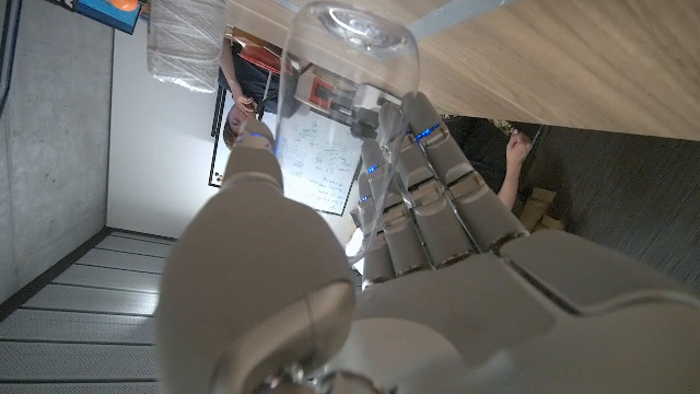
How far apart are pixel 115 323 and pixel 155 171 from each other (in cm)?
110.8

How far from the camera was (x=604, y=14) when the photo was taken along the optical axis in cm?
11.3

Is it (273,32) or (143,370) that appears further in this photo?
(143,370)

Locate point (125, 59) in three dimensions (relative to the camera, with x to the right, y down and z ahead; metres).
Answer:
(-1.615, -0.982, 1.733)

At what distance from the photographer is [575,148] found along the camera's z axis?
129.1 centimetres

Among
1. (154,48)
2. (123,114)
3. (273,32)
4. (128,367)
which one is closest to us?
(154,48)

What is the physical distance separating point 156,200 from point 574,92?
2.661 meters

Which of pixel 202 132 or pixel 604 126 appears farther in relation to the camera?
pixel 202 132

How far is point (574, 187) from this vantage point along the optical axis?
4.157 feet

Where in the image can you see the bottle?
(345, 66)

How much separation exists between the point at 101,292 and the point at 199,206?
2.806 ft

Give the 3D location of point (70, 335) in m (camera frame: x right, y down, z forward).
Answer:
(-1.513, 0.626, 1.308)

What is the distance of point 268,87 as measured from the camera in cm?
139.7

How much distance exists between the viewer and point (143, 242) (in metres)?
2.075

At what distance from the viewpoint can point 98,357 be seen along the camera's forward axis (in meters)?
1.268

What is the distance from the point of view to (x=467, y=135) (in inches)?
49.66

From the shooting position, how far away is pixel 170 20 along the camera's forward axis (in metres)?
0.175

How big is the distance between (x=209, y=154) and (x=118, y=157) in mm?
649
